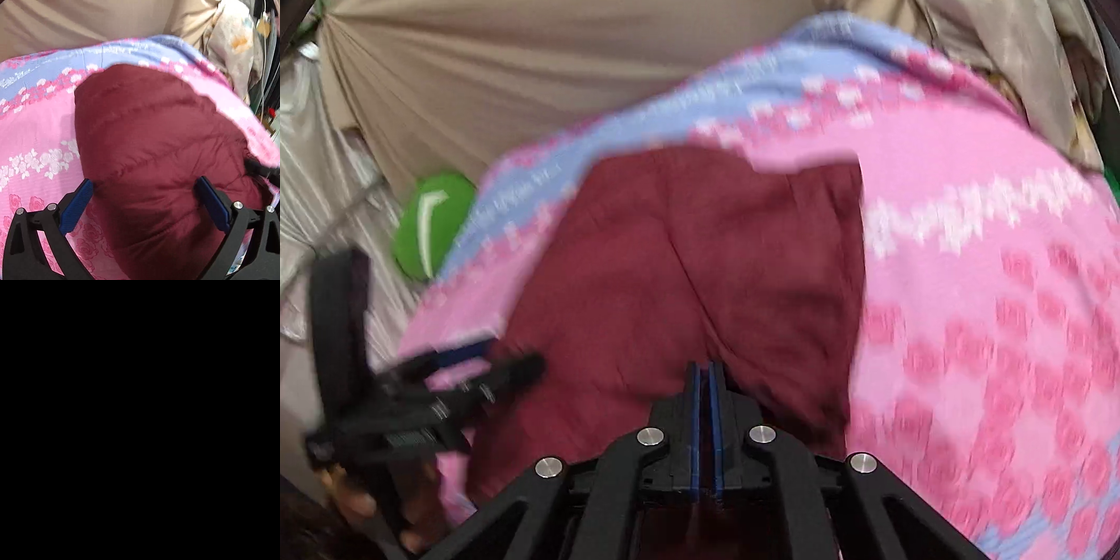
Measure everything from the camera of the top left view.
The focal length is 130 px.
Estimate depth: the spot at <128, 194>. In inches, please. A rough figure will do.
4 in
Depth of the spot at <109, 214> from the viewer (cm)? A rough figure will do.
10 cm
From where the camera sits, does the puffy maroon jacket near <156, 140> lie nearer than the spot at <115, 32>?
Yes
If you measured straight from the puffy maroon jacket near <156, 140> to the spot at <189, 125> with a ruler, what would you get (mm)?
43 mm
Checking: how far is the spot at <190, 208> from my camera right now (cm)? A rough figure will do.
9 cm
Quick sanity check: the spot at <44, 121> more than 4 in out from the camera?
Yes
